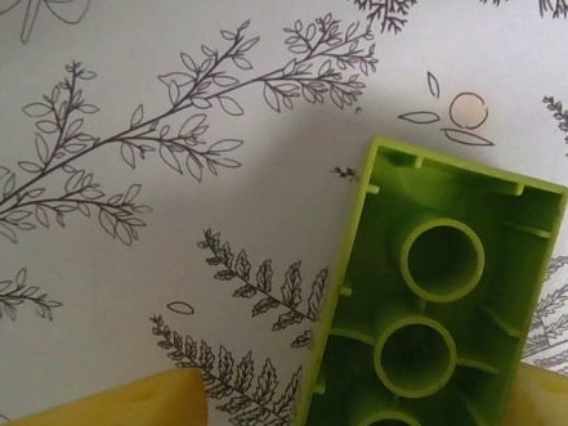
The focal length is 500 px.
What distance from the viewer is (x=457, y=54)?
0.093 metres

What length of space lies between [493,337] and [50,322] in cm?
8.4

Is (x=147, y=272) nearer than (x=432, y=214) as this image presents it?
No

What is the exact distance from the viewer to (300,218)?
98 millimetres

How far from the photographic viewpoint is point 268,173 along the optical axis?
0.321 ft

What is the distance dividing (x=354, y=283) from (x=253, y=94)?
0.041 meters

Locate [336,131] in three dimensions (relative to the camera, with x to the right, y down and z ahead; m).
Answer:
(0.010, -0.016, 0.096)

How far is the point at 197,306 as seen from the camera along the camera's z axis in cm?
10.1

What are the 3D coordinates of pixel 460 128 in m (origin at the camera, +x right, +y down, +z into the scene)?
(0.034, -0.017, 0.094)

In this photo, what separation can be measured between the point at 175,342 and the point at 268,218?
31 millimetres

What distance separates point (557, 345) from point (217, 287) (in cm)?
7.0

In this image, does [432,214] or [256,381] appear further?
[256,381]

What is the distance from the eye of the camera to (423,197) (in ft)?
0.297

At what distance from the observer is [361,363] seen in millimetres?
94

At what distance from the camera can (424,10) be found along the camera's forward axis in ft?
0.305

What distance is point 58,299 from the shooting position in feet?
0.338
